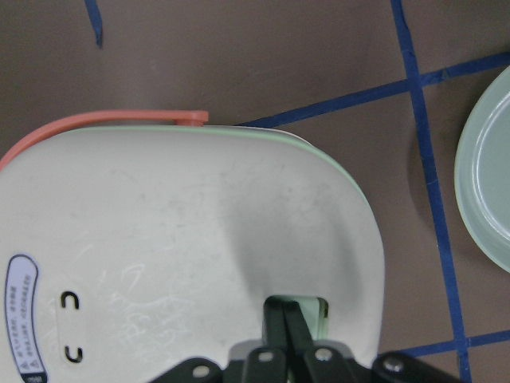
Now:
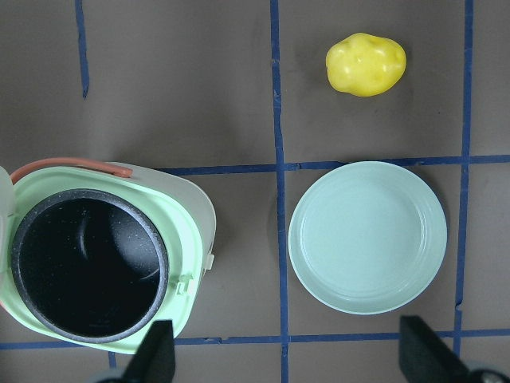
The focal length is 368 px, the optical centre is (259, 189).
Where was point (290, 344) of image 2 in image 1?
[469, 350]
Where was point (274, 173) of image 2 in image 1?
[406, 94]
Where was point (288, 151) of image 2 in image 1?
[422, 54]
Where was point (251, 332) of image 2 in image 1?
[409, 342]
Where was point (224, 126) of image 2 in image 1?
[314, 38]
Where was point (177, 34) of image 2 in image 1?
out of view
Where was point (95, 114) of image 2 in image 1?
[119, 67]
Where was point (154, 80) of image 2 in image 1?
out of view
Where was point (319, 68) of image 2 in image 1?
out of view
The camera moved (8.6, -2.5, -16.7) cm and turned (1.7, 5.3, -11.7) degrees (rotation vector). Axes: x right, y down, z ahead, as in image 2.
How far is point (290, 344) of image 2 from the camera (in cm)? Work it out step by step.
Match in image 1: (469, 350)
Lens distortion: small
With the camera's turn undone = (469, 350) rotated by (-1.7, -5.3, 11.7) degrees = (393, 391)
Disparity in x = 393 - 290 = 103 px
Pixels from centre = 393 - 259 = 134 px
Depth = (focal length * move right - pixels from centre * move ahead) / disparity = (368 * 8.6 - 134 * (-16.7)) / 103 = (3164.8 - (-2237.8)) / 103 = 5402.6 / 103 = 52.5 cm
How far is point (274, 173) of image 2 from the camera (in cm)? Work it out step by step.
Match in image 1: (406, 94)
Lens distortion: small
With the camera's turn undone = (406, 94) rotated by (-1.7, -5.3, 11.7) degrees = (382, 136)
Disparity in x = 382 - 274 = 108 px
Pixels from centre = 382 - 259 = 123 px
Depth = (focal length * move right - pixels from centre * move ahead) / disparity = (368 * 8.6 - 123 * (-16.7)) / 108 = (3164.8 - (-2054.1)) / 108 = 5218.9 / 108 = 48.3 cm
